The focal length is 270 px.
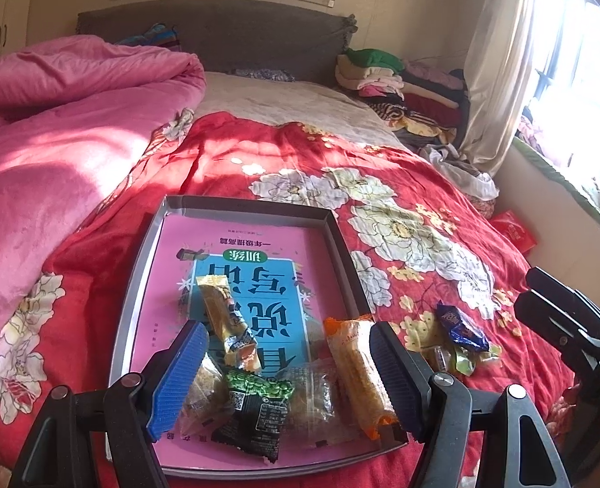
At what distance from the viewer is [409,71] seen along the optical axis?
148.9 cm

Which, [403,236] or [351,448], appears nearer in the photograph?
[351,448]

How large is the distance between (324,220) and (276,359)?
0.683ft

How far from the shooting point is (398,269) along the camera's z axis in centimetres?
35.0

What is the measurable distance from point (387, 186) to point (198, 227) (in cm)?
39.4

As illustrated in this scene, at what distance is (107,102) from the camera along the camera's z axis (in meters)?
0.437

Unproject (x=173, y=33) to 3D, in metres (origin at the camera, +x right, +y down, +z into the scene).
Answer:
(-0.844, -1.462, 1.311)

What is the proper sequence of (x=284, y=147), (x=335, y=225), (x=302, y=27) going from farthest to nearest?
(x=302, y=27) > (x=284, y=147) > (x=335, y=225)

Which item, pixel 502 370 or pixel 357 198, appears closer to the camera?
pixel 502 370

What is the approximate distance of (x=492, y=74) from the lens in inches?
49.08

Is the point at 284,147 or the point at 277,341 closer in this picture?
the point at 277,341

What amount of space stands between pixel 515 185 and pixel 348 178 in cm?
157.7

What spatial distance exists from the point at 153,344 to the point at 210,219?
0.178 meters

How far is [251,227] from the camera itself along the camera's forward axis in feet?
1.135

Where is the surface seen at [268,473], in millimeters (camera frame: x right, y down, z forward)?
(-20, 158, 138)

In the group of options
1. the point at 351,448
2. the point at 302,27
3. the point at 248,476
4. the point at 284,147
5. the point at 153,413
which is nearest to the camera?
the point at 153,413

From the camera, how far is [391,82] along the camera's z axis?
4.839 feet

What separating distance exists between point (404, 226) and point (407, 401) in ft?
1.297

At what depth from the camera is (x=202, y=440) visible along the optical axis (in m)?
0.156

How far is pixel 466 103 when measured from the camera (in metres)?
1.489

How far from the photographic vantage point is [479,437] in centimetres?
18.6

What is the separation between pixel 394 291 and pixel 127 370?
29.8 centimetres

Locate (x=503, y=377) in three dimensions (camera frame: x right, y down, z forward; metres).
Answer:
(0.259, 0.164, 0.241)
